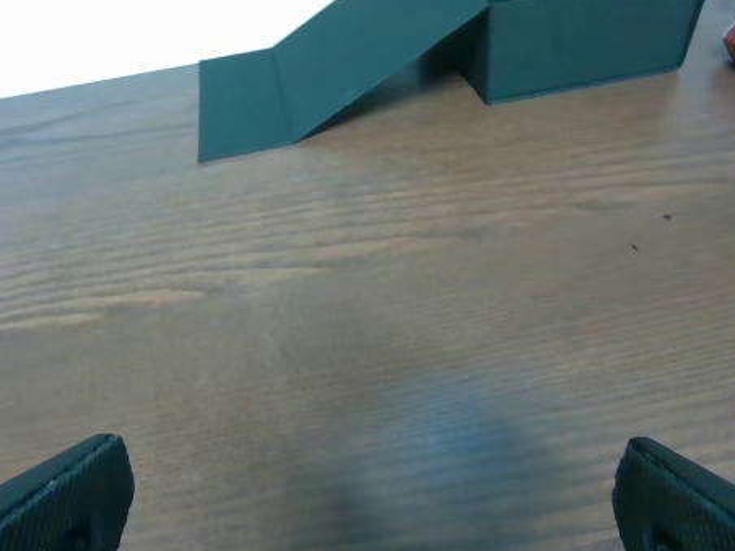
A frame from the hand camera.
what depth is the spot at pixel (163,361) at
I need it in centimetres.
28.5

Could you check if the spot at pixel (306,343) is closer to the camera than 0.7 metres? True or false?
True

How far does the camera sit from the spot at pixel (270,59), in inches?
21.5

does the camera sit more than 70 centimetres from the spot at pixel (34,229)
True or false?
False

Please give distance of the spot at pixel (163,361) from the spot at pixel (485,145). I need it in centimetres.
27.3

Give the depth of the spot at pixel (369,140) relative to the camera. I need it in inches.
16.6

